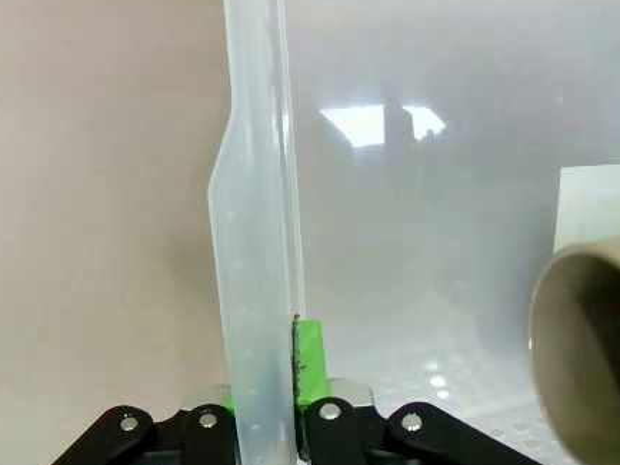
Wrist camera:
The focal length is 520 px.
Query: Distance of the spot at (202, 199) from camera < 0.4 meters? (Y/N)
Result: Y.
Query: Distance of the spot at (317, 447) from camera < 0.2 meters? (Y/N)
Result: Y.
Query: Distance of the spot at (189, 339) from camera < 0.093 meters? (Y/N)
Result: N.
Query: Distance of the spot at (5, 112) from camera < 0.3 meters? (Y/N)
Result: Y.
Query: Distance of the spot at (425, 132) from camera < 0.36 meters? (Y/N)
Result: Y.
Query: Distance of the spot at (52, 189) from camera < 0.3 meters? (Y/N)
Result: Y.
